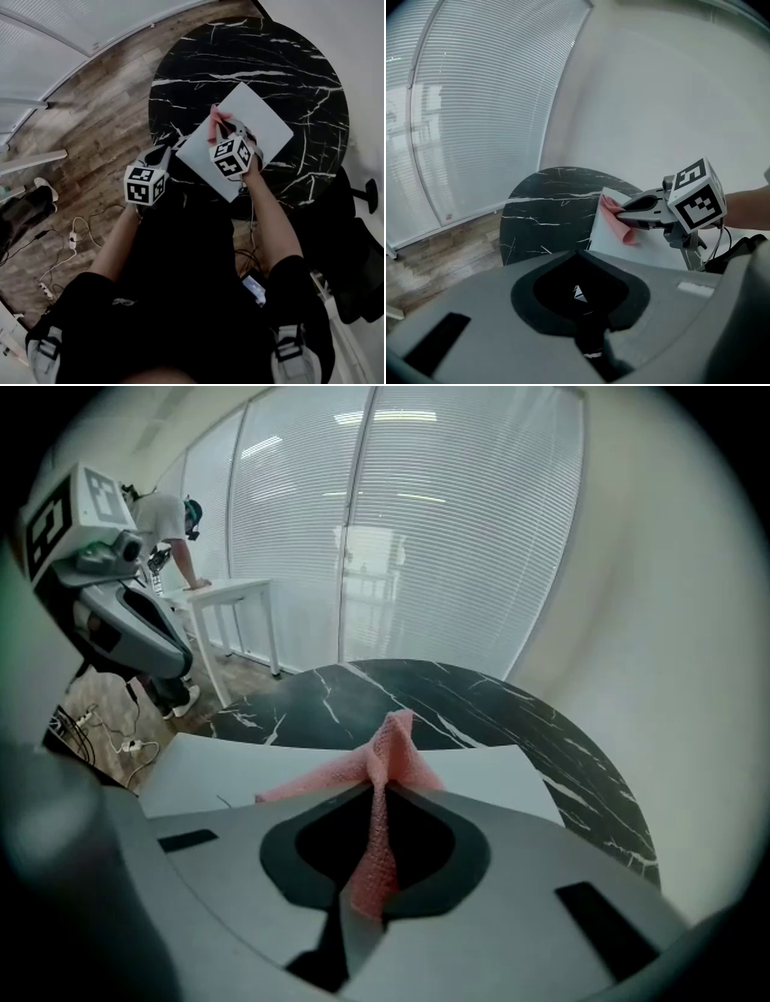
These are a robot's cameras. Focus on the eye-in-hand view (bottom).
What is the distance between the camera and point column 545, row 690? 86.3 cm
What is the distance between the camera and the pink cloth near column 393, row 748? 11.7 cm
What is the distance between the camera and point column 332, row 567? 91.0 cm
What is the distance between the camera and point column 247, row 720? 20.2 cm
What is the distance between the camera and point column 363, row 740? 21.2 cm
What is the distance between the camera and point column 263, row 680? 134.5 cm
